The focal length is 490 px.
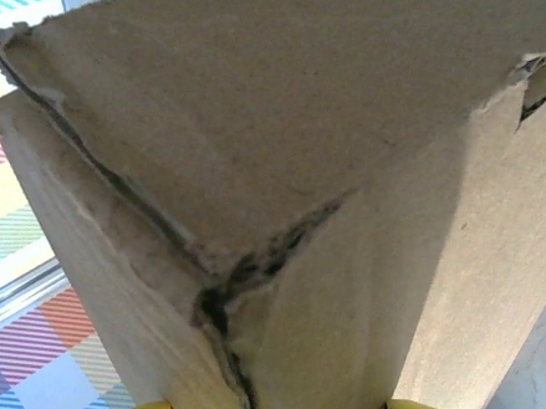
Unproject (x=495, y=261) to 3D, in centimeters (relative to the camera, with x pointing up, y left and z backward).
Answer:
(-1.2, -4.7, -10.3)

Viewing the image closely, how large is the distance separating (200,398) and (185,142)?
34mm

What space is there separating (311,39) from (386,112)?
0.019 m

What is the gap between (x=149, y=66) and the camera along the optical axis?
0.231 ft

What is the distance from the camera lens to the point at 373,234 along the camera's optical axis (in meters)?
0.061

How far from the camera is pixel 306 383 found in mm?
63

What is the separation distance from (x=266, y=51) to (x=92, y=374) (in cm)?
73.1

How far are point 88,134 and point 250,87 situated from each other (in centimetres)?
2.2

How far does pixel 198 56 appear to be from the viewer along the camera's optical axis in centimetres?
7.2

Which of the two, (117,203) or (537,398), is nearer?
(117,203)

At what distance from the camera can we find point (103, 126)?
2.47 inches

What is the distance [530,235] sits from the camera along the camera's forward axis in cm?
11.5

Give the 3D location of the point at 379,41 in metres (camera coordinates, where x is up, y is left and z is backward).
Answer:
(0.025, -0.016, -0.076)

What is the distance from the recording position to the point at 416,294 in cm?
7.9

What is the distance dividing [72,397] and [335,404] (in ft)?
2.347

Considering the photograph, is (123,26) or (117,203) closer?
(117,203)

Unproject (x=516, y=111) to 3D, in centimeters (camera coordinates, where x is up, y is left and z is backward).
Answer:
(1.4, -3.6, -7.3)

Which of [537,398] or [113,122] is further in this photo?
[537,398]

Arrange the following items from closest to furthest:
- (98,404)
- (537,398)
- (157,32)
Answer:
(157,32) < (537,398) < (98,404)

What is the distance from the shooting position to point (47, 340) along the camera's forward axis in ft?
2.347

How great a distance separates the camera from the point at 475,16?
0.266 feet

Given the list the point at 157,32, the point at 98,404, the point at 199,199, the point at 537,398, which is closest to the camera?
the point at 199,199
